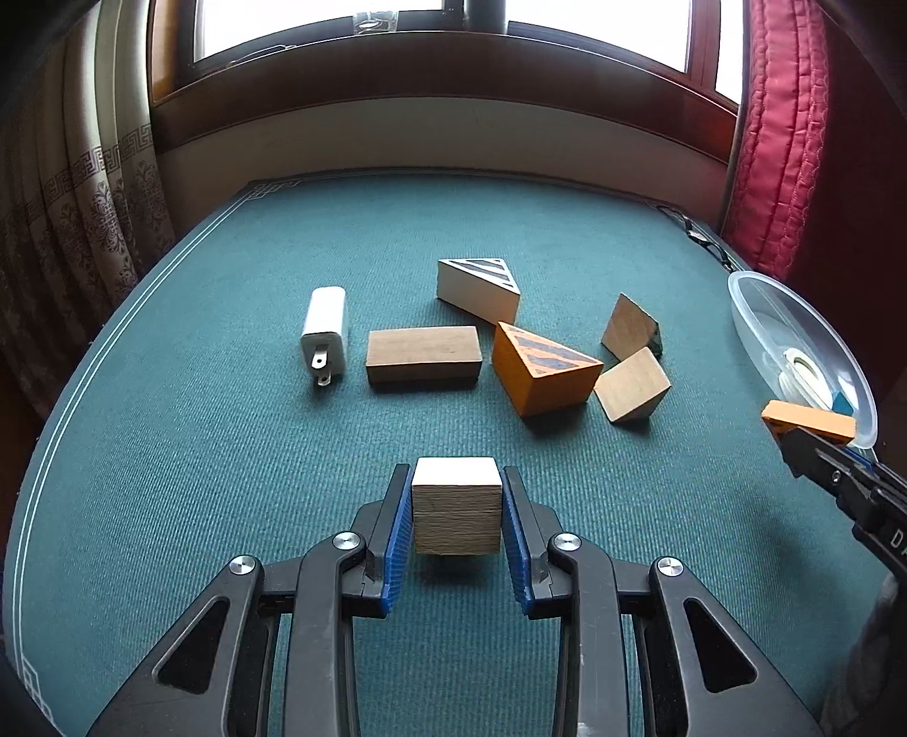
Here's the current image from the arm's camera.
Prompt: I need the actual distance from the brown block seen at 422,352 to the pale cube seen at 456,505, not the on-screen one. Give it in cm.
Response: 9.2

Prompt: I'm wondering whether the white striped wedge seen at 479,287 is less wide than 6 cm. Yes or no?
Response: yes

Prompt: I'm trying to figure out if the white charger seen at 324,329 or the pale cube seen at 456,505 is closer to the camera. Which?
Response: pale cube

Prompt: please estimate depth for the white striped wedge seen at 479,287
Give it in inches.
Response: 8.2

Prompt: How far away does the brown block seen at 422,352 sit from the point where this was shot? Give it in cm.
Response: 18.1

